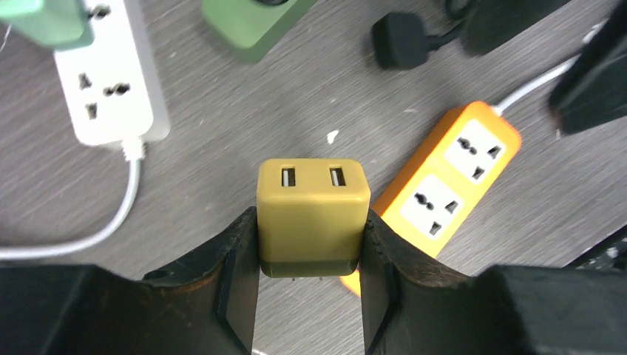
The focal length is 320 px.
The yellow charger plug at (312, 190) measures 3.8 centimeters across.
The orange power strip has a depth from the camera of 21.8 centimeters.
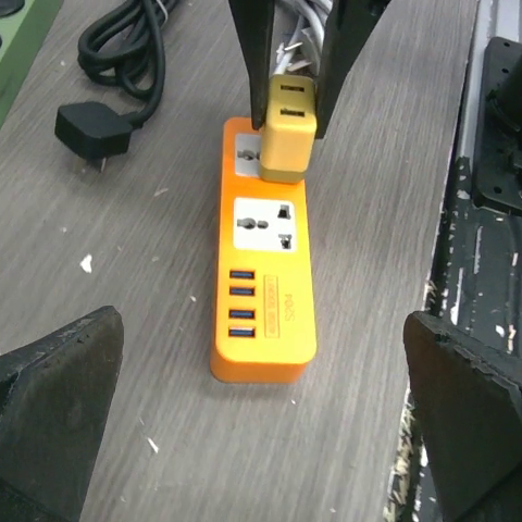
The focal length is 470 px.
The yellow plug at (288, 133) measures 2.6 centimeters across.
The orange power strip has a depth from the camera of 23.0 centimeters.
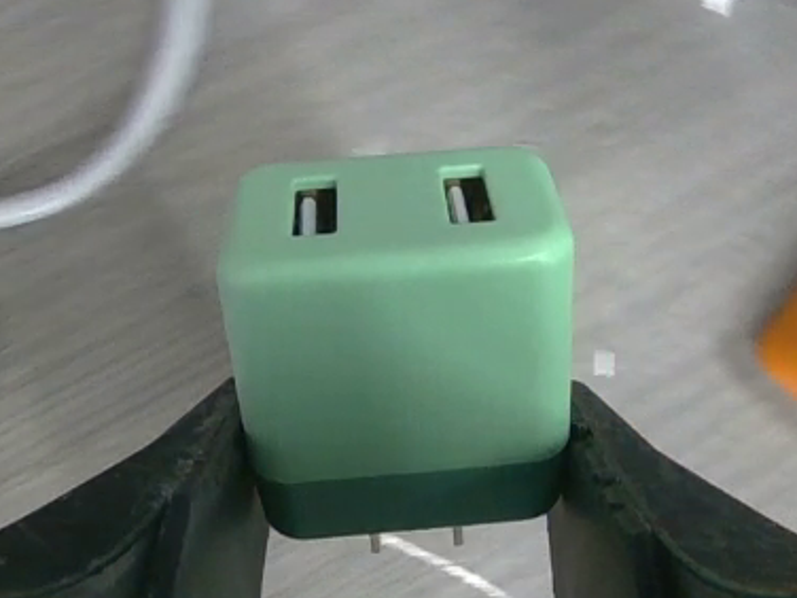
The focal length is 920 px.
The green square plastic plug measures 3.9 centimeters across.
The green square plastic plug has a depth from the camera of 9.8 centimeters.
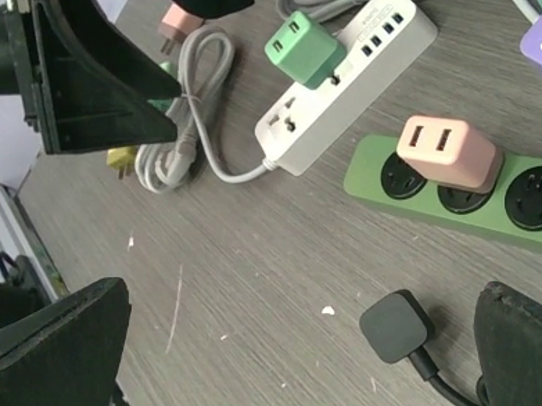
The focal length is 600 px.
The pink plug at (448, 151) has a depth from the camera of 30.7 centimeters.
